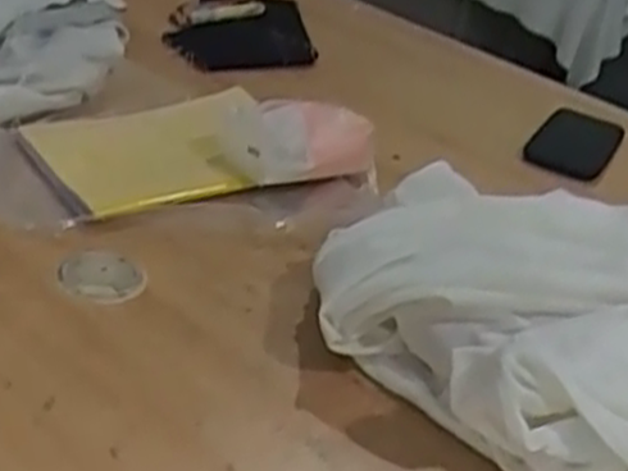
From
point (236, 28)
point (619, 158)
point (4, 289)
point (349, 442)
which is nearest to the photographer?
point (349, 442)

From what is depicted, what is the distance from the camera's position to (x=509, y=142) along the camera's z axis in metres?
1.10

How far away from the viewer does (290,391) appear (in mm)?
642

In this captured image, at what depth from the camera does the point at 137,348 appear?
661 mm

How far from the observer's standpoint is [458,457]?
0.62 meters

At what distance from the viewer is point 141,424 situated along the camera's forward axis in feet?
1.96

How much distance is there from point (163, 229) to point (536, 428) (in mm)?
357

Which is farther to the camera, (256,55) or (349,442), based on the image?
(256,55)

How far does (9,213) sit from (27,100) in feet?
0.55

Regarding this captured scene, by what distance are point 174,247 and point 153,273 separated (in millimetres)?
38

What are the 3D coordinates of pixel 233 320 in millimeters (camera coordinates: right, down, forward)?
(-58, 62, 706)

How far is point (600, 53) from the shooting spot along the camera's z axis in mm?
1786

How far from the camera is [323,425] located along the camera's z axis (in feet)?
2.05

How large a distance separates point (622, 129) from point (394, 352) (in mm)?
506

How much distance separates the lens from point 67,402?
60.5cm

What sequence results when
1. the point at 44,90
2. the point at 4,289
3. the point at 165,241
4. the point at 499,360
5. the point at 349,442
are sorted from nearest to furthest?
the point at 499,360 → the point at 349,442 → the point at 4,289 → the point at 165,241 → the point at 44,90

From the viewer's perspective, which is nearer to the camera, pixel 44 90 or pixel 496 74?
pixel 44 90

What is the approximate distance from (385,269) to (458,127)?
0.54 meters

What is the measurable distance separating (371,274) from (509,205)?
13.5 cm

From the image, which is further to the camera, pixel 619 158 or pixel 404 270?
pixel 619 158

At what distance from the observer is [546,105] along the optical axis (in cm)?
111.6

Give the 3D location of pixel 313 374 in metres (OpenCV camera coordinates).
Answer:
(-0.001, 0.093, 0.663)

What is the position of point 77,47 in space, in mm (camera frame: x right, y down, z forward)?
(-236, -187, 952)
